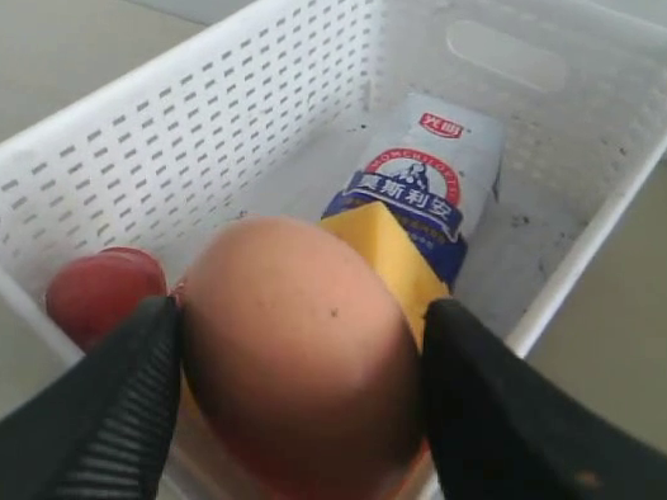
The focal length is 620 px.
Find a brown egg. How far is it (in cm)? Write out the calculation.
Location: (299, 335)
Endpoints: (186, 370), (416, 350)
Size in the image = √((416 − 186)² + (370 − 350)²) = 231 px
Physical size ≈ 4.0 cm
Depth = focal length × physical size ÷ size in the image = 620 × 4.0 ÷ 231 = 10.7 cm
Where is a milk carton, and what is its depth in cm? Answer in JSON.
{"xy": [435, 178], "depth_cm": 22.6}
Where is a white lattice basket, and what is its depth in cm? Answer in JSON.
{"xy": [275, 69], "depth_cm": 25.8}
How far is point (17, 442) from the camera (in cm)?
7.1
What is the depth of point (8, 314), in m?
0.24
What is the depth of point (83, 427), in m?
0.07
